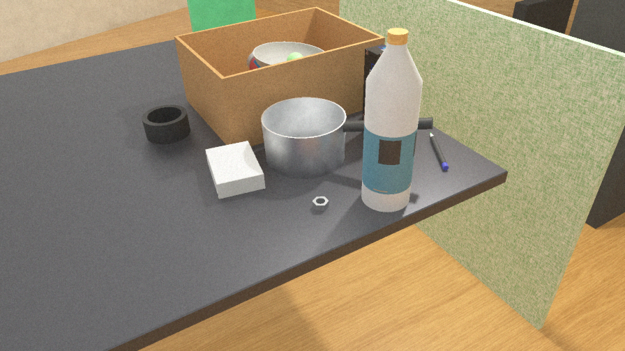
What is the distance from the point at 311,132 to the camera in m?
1.06

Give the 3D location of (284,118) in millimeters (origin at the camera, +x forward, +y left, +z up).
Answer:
(1022, 61, 123)

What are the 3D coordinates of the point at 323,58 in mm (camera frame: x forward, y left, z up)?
(1020, -23, 253)

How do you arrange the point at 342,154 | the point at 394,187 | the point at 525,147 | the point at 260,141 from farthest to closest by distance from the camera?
the point at 525,147
the point at 260,141
the point at 342,154
the point at 394,187

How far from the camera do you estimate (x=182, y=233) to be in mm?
812

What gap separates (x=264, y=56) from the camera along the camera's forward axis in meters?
1.15

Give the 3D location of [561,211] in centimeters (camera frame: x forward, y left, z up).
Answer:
(128.0, -67.5, -9.7)

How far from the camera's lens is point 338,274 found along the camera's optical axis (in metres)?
1.72

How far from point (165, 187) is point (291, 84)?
33.8cm

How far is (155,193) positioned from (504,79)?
0.97 meters

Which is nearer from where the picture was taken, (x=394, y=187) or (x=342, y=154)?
(x=394, y=187)

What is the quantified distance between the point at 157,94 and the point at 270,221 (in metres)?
0.63

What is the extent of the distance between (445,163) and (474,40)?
1.916ft

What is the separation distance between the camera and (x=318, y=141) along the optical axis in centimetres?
88.4

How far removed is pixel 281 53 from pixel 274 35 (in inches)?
4.55

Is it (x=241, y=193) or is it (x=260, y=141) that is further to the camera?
(x=260, y=141)

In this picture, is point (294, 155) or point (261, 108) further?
point (261, 108)

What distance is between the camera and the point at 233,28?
1191 mm

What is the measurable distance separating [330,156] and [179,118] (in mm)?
364

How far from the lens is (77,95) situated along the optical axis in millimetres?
1272

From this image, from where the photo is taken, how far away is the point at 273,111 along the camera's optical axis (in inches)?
39.05

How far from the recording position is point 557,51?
114.3 cm

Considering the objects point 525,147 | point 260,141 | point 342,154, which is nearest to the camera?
point 342,154
